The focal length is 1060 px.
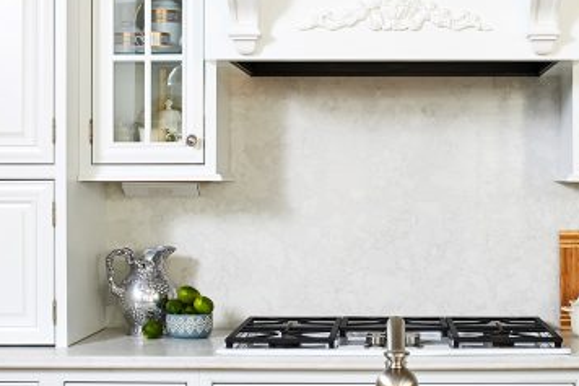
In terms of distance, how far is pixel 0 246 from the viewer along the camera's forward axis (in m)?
3.04

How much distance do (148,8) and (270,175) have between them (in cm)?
64

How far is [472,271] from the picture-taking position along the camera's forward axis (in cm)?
333

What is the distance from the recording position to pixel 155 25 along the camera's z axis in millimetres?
3157

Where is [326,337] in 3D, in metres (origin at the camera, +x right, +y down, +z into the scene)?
(0.10, 0.39, 2.90)

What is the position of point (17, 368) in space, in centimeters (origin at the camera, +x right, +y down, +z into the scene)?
(-71, 46, 288)

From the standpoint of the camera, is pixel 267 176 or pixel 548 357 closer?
pixel 548 357

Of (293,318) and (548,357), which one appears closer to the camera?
(548,357)

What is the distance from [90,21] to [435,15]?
100 centimetres

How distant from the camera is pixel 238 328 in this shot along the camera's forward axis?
3.14 metres

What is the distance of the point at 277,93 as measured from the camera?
3.40 meters

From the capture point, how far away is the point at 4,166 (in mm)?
3045

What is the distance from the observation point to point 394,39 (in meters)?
2.98

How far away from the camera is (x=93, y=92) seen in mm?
3151

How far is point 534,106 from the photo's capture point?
3.30 meters

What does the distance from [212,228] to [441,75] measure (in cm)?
87

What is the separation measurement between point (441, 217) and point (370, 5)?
74 cm

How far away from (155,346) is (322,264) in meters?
0.61

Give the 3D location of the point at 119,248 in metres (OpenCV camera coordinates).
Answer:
(-0.53, 0.17, 3.41)

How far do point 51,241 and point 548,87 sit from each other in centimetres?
156
